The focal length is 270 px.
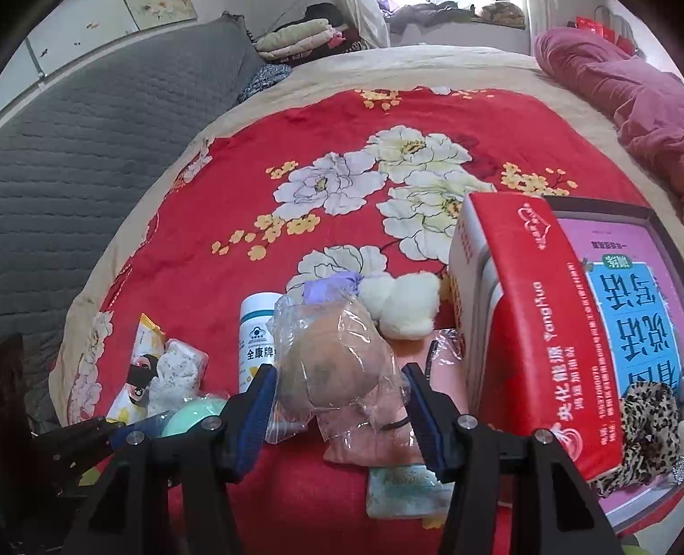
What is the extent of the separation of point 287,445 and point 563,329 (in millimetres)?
190

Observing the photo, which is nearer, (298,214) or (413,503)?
(413,503)

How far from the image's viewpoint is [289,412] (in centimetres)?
10.1

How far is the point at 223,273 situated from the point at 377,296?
7.75 inches

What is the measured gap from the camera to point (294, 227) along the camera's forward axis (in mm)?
316

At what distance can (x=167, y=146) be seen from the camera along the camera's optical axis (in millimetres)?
726

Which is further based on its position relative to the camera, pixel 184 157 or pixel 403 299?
pixel 184 157

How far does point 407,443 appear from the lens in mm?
125

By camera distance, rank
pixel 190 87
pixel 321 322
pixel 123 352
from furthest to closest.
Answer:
1. pixel 190 87
2. pixel 123 352
3. pixel 321 322

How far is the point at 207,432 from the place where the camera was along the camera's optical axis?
0.217 feet

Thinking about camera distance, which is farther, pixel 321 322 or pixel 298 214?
pixel 298 214

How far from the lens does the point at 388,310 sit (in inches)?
6.96

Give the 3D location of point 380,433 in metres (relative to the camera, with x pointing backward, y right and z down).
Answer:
(-0.135, 0.022, 0.087)

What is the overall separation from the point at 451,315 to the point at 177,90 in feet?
3.911

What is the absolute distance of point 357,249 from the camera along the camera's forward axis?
262mm

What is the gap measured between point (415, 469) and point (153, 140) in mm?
1039

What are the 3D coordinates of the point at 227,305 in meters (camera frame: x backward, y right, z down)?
(-0.265, -0.119, 0.028)

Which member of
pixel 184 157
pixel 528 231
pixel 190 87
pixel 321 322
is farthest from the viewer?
pixel 190 87

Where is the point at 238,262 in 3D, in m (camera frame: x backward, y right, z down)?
(-0.302, -0.120, -0.018)

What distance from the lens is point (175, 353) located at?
0.214 metres

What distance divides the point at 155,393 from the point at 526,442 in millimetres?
258

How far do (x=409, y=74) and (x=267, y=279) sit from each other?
0.827 m

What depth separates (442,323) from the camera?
7.80 inches
